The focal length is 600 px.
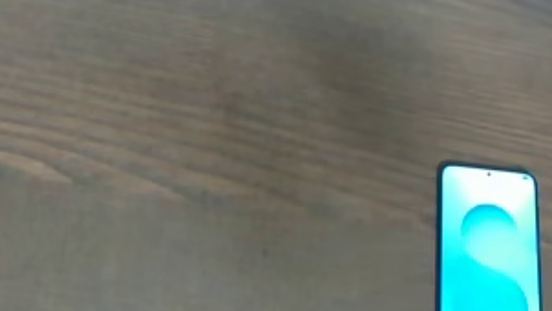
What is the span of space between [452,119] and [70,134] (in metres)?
0.275

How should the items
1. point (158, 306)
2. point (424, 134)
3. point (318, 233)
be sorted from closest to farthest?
point (158, 306)
point (318, 233)
point (424, 134)

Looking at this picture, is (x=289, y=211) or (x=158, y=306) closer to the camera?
(x=158, y=306)

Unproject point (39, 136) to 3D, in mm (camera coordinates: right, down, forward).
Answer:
(-157, -12, 414)

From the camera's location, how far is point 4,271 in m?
0.382

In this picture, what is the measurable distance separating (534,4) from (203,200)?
12.66 inches

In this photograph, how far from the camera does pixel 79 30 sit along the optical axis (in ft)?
1.457

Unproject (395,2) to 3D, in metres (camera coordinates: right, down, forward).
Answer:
(0.097, -0.122, 0.478)

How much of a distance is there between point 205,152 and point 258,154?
3.7 cm

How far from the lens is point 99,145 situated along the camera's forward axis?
0.415m

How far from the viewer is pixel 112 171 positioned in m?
0.410

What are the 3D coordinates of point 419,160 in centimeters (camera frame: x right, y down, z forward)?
(10.6, 0.4, 43.2)

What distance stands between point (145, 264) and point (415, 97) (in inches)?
9.07

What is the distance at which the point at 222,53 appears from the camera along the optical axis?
1.468ft

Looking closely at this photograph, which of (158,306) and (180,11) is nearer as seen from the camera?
(158,306)

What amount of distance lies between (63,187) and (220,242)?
10.9 centimetres

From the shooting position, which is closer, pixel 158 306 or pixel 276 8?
pixel 158 306

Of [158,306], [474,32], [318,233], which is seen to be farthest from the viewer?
[474,32]

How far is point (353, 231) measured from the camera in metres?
0.409

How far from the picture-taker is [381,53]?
18.10 inches

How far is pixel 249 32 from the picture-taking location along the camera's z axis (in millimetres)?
456

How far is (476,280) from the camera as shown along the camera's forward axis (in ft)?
1.307

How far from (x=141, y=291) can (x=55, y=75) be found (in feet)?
0.535
